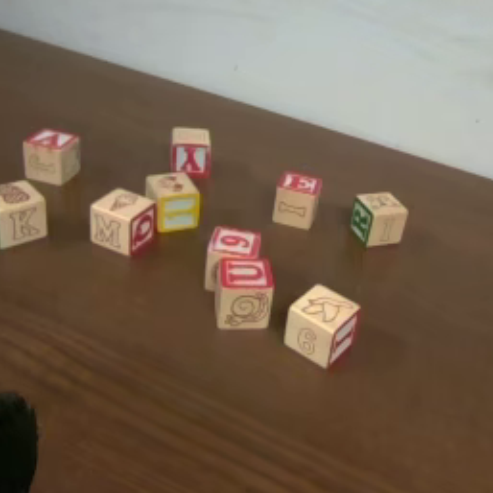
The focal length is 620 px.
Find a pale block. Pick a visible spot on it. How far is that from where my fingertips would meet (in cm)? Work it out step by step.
Where the fingertips would meet: pixel (330, 427), depth ≈ 9.5 cm
Pale block: pixel (12, 202), depth ≈ 39.0 cm
Ahead = object depth − fingertip depth = 39.0 − 9.5 = 29.5 cm
Right of the fingertips ≈ -20.1 cm
Down from the fingertips ≈ -3.3 cm
Total distance = √(ahead² + right² + down²) = √(29.5² + (-20.1)² + (-3.3)²) = 35.8 cm
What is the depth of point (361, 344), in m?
0.38
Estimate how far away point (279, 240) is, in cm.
46.3
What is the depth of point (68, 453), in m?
0.28
